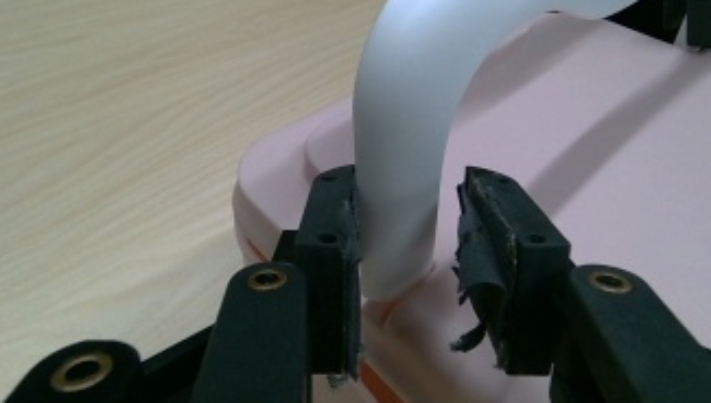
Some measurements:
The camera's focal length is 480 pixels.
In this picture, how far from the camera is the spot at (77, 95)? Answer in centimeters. ~36.4 cm.
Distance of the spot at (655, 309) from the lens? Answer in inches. ~2.5 in.
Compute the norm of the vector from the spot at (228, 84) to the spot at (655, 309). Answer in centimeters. ~38.2 cm.
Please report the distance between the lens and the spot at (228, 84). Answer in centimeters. ~39.7 cm.
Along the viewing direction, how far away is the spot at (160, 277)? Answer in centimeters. ~28.9 cm.
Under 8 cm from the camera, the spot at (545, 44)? Nope.
